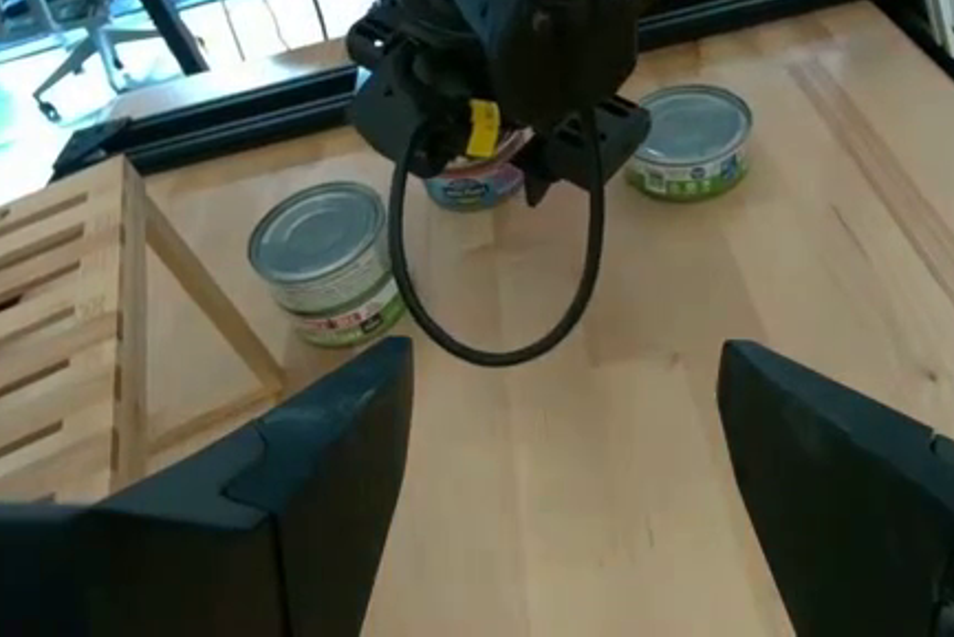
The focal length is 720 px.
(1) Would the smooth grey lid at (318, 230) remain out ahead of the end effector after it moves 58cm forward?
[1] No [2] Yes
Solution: [1]
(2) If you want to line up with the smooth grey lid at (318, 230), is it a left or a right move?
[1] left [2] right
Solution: [1]
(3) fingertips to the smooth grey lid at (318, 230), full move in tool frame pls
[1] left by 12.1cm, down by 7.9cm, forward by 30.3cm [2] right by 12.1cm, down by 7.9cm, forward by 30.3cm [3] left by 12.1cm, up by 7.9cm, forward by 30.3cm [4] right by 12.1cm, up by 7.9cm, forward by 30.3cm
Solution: [1]
